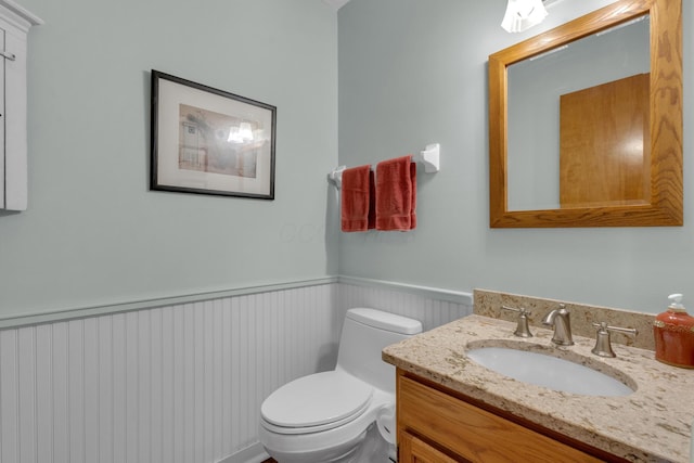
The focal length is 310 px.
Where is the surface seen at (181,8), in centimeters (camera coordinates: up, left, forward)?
(99, 73, 138)

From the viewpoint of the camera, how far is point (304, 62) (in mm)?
1825

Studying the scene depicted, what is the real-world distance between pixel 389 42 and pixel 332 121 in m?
0.54

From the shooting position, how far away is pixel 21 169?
1019 millimetres

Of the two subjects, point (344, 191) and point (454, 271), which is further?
point (344, 191)

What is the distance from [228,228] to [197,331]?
0.49 m

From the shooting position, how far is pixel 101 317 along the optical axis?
1198mm

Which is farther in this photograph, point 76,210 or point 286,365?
point 286,365

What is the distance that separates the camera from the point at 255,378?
5.28 ft

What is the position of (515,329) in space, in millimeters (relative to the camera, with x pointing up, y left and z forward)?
(-346, -598, 1106)

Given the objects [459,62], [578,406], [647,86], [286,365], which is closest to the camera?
[578,406]

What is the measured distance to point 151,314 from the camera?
4.29 ft

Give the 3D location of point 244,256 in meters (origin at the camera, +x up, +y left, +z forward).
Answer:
(-0.13, 0.52, 1.59)

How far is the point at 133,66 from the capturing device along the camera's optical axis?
126 centimetres

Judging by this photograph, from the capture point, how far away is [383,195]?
1.60 metres

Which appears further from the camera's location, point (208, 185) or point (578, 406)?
point (208, 185)

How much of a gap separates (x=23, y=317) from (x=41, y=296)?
3.1 inches

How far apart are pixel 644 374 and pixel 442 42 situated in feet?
4.64

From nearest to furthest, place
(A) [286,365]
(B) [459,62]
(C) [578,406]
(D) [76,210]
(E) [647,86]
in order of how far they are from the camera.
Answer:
(C) [578,406]
(E) [647,86]
(D) [76,210]
(B) [459,62]
(A) [286,365]

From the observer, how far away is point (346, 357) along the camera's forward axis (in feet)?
5.25

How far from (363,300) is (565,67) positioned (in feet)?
4.53

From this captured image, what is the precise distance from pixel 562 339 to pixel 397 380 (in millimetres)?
526

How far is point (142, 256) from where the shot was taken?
129cm
